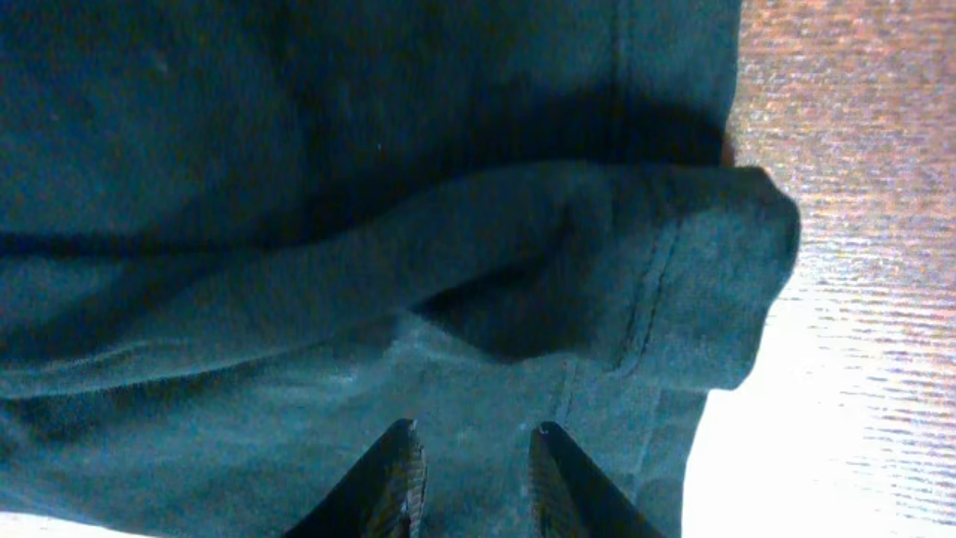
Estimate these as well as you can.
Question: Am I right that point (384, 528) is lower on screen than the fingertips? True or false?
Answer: true

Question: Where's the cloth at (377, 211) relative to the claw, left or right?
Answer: left

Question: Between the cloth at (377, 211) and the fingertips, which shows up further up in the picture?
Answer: the cloth at (377, 211)

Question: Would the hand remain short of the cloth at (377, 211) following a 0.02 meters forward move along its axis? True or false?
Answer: true

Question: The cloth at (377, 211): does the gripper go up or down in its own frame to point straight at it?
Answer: up

